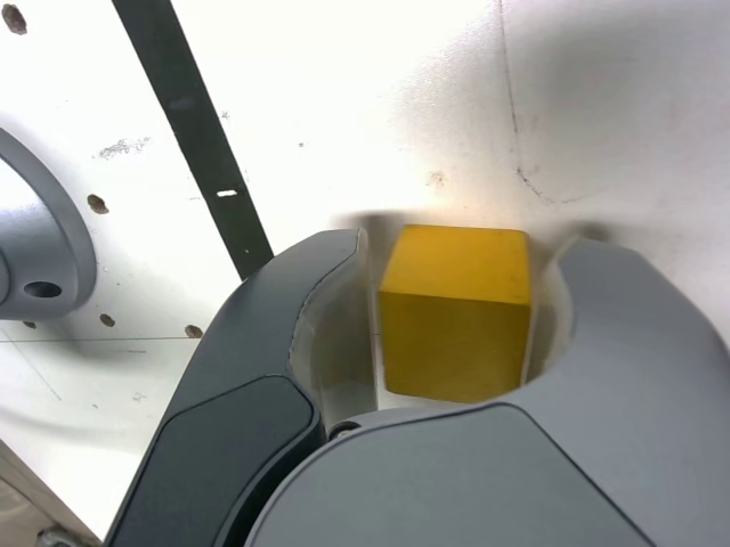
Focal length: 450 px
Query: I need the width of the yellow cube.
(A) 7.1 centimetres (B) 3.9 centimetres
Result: (B)
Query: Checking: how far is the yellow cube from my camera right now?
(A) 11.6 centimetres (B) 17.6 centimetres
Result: (A)
